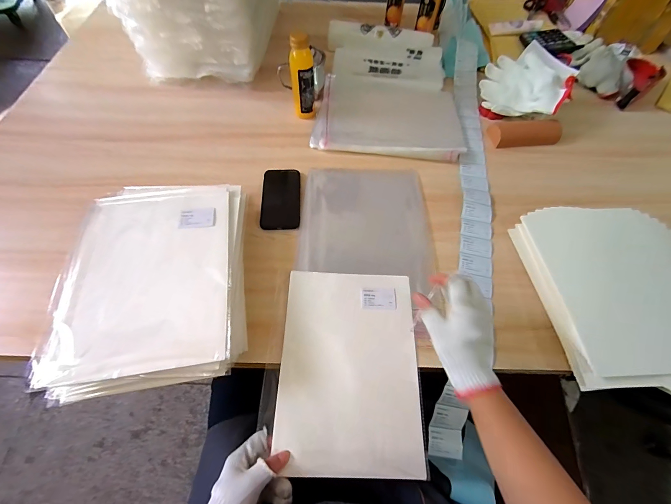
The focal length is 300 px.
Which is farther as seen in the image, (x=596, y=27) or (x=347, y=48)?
(x=596, y=27)

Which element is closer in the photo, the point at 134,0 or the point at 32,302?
the point at 32,302

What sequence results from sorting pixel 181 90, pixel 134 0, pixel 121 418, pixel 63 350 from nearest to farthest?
pixel 63 350 → pixel 134 0 → pixel 181 90 → pixel 121 418

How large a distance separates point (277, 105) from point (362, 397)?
74.4 cm

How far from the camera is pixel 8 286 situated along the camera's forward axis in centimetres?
52.0

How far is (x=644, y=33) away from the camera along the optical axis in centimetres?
100.6

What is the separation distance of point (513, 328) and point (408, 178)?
371mm

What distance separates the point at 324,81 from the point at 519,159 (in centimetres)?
54.2

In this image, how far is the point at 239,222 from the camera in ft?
1.783

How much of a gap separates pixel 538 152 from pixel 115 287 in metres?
0.941

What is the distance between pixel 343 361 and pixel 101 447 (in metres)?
1.245

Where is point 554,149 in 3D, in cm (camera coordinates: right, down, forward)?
(55.7, -26.1, 76.0)

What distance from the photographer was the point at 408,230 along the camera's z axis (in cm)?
61.3

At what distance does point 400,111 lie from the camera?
786 mm

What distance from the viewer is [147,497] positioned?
3.478ft

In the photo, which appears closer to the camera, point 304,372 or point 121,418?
point 304,372

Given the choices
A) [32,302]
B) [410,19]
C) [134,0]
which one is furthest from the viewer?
[410,19]

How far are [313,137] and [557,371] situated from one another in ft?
2.259

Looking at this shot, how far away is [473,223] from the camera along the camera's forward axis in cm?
62.1

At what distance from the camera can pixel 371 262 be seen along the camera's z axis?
0.584m

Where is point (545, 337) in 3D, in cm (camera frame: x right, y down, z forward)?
(35.8, 14.5, 51.0)

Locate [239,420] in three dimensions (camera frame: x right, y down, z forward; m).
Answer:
(-0.169, 0.295, 0.525)

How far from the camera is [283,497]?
37.4cm
